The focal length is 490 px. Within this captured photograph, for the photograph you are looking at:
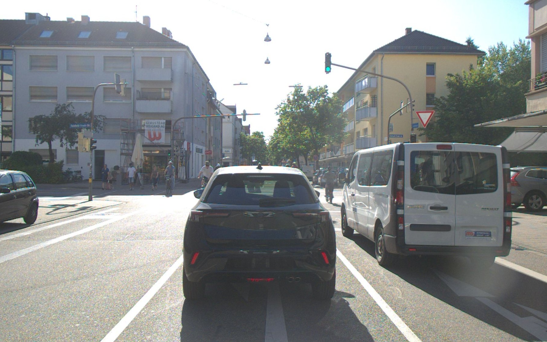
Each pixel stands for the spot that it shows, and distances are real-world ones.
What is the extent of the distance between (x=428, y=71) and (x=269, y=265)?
48.5m

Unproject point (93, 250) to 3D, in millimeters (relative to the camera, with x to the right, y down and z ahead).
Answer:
(-3394, 1434, 9311)

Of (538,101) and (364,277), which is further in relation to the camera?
(538,101)

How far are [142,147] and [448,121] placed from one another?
2640 centimetres

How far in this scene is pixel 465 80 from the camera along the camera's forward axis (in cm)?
3962

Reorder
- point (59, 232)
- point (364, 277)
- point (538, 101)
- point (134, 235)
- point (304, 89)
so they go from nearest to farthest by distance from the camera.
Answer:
point (364, 277) < point (134, 235) < point (59, 232) < point (538, 101) < point (304, 89)

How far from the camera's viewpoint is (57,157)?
4663 cm

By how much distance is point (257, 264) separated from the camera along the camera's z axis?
5.19 meters

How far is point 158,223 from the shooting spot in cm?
1353

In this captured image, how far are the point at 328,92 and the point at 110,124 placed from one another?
25.1 metres

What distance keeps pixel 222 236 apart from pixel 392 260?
3.60m

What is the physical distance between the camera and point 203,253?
17.4 feet

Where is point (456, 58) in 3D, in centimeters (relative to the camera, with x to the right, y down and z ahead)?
(1763, -1033, 4703)

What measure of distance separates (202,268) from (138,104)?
42.2 metres

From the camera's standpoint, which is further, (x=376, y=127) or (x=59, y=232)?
(x=376, y=127)

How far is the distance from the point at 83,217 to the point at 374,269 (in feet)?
35.9

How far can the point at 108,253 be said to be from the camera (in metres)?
8.89

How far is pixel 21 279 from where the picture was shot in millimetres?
6916

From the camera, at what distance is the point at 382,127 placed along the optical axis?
46881 mm

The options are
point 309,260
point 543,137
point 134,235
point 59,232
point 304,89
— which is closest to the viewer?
point 309,260

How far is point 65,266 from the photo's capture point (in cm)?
782

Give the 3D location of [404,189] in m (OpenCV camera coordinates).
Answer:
(1.91, 0.26, 7.15)

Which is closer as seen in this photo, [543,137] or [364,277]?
[364,277]
